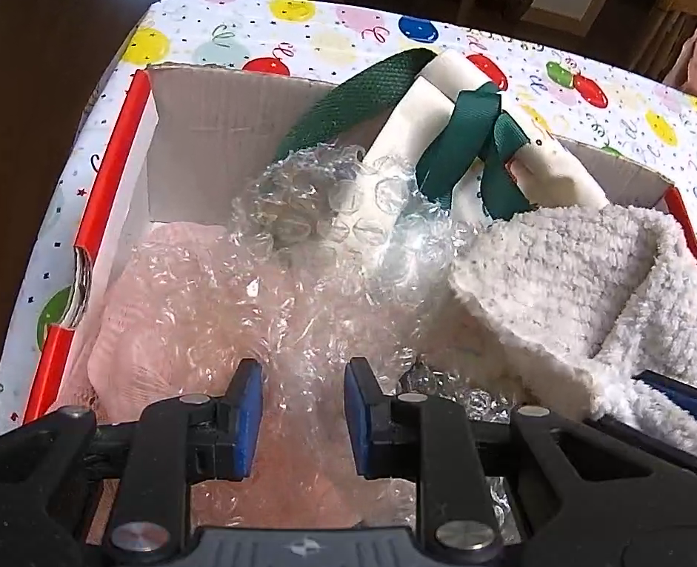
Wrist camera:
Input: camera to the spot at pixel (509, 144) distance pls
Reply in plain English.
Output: Depth: 21.4 cm.
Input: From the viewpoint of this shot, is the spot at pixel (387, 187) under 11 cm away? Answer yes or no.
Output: no
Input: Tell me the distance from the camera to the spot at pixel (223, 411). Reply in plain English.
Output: 9.7 cm.
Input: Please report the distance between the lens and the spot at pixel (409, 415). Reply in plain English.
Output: About 9.8 cm from the camera.
